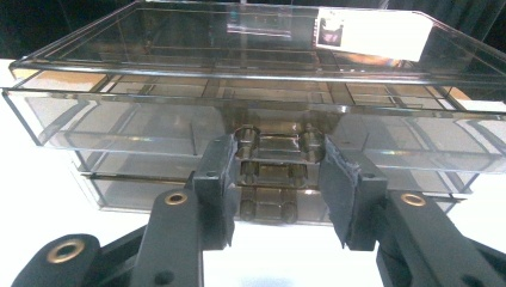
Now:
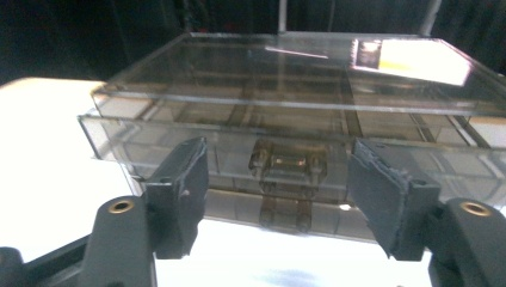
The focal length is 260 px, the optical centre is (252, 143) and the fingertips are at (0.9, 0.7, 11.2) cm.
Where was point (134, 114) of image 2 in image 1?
[88, 89]
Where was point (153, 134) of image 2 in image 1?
[113, 111]
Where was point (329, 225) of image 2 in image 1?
[316, 212]
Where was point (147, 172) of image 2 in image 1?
[104, 160]
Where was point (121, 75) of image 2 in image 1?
[57, 45]
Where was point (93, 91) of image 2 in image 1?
[15, 65]
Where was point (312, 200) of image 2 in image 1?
[297, 188]
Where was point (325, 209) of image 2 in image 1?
[311, 197]
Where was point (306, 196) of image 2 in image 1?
[290, 183]
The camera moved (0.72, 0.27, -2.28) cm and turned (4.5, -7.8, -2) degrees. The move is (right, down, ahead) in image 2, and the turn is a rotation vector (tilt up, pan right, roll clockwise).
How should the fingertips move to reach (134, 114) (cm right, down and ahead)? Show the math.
Same point in image 1: (88, 89)
Lens distortion: small
Corrected for the turn = (88, 89) rotated by (-4.5, 7.8, 2) degrees = (137, 108)
Shift in y = 108 − 114 = -6 px, too small to triangulate
Depth by eye ≈ 15.3 cm
Right of the camera = (x − centre x) × depth / focal length = (134 − 252) × 15.3 / 260 = -6.9 cm
Down from the camera = (y − centre y) × depth / focal length = (114 − 143) × 15.3 / 260 = -1.7 cm
Offset = (right, down, depth) − fingertips = (-6.9, -1.7, 15.3) − (0.9, 0.7, 11.2) = (-7.8, -2.4, 4.1) cm
If I closed now, would that point be between the fingertips? no
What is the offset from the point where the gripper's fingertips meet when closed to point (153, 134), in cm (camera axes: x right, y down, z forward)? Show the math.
Same point in image 1: (113, 111)
Lens distortion: small
Corrected for the turn = (113, 111) rotated by (-4.5, 7.8, 2) degrees = (157, 129)
Shift in y = 129 − 134 = -5 px, too small to triangulate
Depth by eye ≈ 13.3 cm
Right of the camera = (x − centre x) × depth / focal length = (153 − 252) × 13.3 / 260 = -5.1 cm
Down from the camera = (y − centre y) × depth / focal length = (134 − 143) × 13.3 / 260 = -0.5 cm
Offset = (right, down, depth) − fingertips = (-5.1, -0.5, 13.3) − (0.9, 0.7, 11.2) = (-6.0, -1.2, 2.1) cm
If I closed now, would that point be between the fingertips? no
